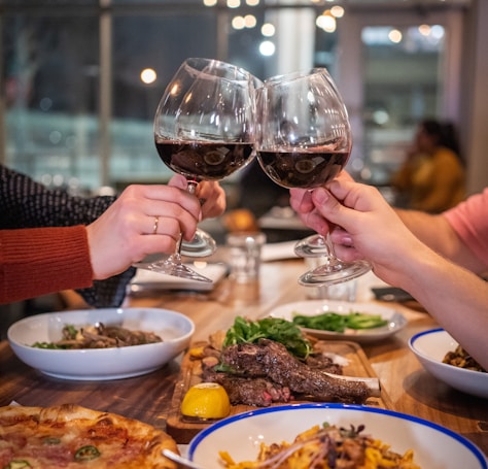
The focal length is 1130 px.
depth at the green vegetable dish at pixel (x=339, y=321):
152.8 cm
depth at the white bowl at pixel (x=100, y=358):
130.0 cm
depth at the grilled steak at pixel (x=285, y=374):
124.1 cm
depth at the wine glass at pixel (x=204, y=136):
121.4 cm
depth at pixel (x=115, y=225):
123.1 cm
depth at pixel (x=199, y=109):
121.5 cm
